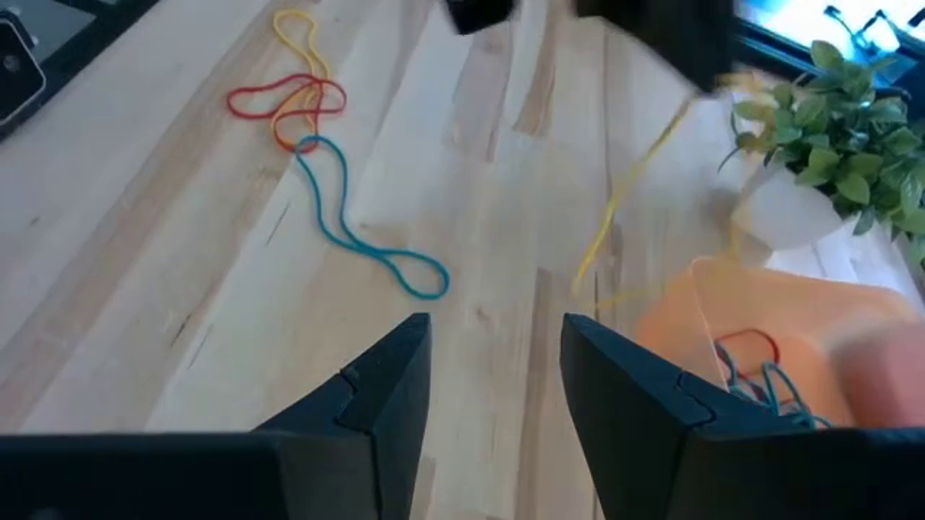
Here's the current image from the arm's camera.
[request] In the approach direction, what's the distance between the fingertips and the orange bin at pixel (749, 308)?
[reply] Approx. 19.3 centimetres.
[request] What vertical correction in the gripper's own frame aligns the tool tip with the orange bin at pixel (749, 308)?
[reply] Down: 9.0 centimetres.
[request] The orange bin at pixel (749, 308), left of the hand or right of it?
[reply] Right.
